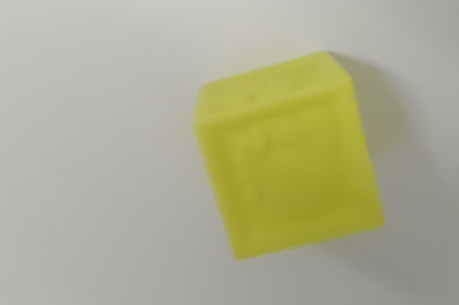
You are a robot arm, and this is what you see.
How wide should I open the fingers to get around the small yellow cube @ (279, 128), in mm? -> 53 millimetres
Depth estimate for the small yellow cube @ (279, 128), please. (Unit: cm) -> 21.3 centimetres
